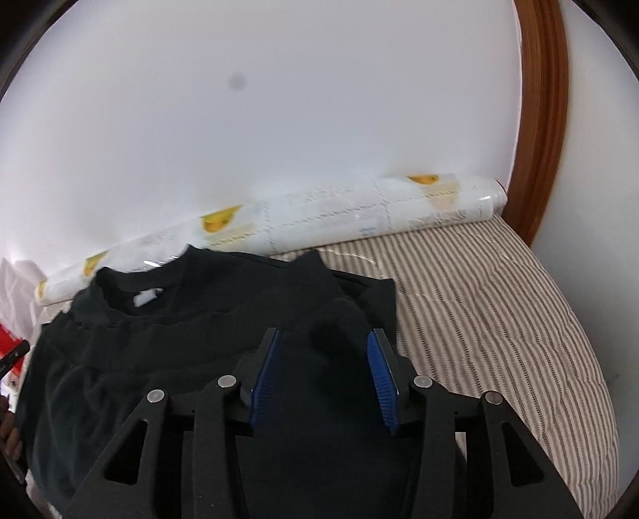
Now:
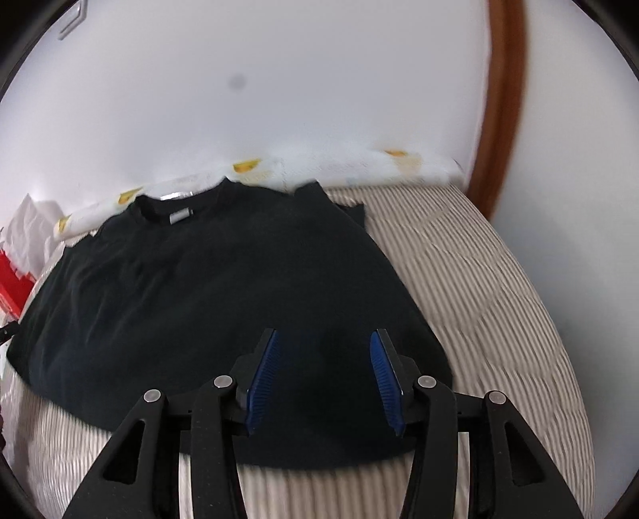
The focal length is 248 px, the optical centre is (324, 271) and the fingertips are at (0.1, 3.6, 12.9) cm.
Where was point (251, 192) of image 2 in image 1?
[226, 262]
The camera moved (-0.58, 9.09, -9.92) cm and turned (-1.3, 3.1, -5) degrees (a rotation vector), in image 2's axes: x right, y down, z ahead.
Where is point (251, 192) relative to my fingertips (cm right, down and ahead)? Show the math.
In image 1: (226, 262)
Lens distortion: too large to triangulate
Depth ≈ 32.2 cm
Right of the camera ≈ -10.2 cm
Down from the camera ≈ -11.0 cm
From the fingertips = (right, down, depth) − fingertips = (-10.2, -11.0, 32.2) − (0.1, 3.6, 12.9) = (-10.3, -14.6, 19.3) cm
Is that point where the fingertips would close? no
